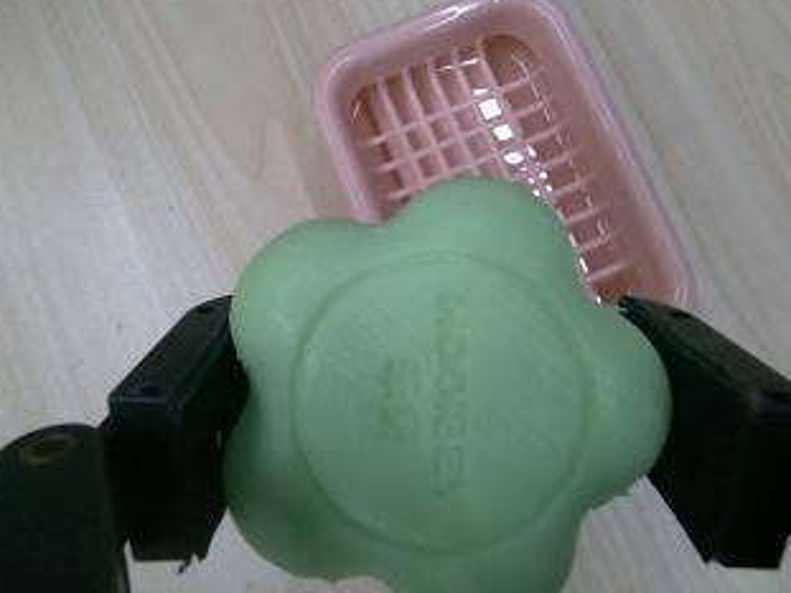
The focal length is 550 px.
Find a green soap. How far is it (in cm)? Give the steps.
Position in the image: (456, 416)
Endpoints: (253, 385), (665, 385)
Size in the image = 665 - 253 = 412 px
Actual size: about 5.6 cm
Depth = focal length * actual size / size in the image = 550 * 5.6 / 412 = 7.5 cm
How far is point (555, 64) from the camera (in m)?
0.169
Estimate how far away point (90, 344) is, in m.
0.194
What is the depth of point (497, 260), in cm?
7.0
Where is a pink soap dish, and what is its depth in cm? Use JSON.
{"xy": [464, 92], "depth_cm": 17.8}
